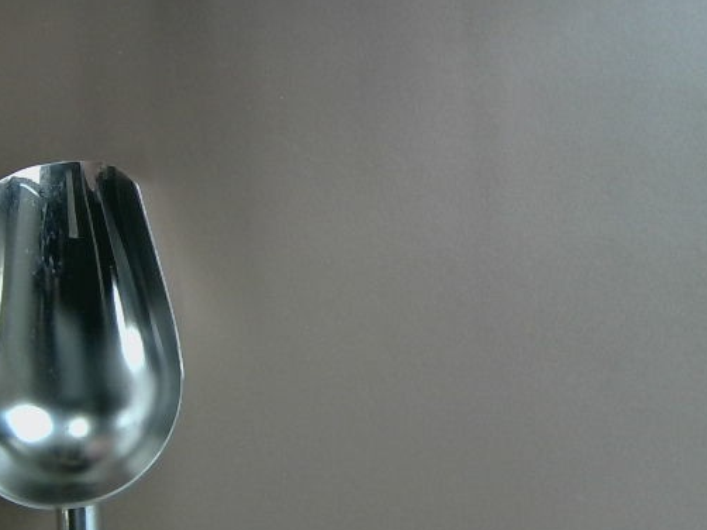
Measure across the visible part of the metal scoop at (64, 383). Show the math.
Physical size: about 15.1 cm
Edge pixels: (50, 507), (91, 164)
Size in the image = sqrt((91 - 50)^2 + (507 - 164)^2) = 345 px
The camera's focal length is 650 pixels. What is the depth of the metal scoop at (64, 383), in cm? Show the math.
Distance = focal length * physical size / size in the image = 650 * 15.1 / 345 = 28.4 cm
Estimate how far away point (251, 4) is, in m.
0.314
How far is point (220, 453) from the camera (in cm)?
32.1
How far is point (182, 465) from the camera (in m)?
0.319
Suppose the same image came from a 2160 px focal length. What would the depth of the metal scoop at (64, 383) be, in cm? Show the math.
Distance = focal length * physical size / size in the image = 2160 * 15.1 / 345 = 94.5 cm
